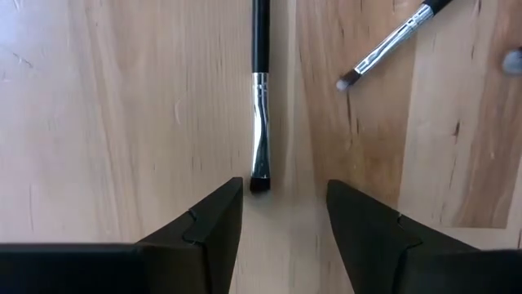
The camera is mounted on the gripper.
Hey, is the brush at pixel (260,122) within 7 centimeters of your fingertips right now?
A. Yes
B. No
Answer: A. Yes
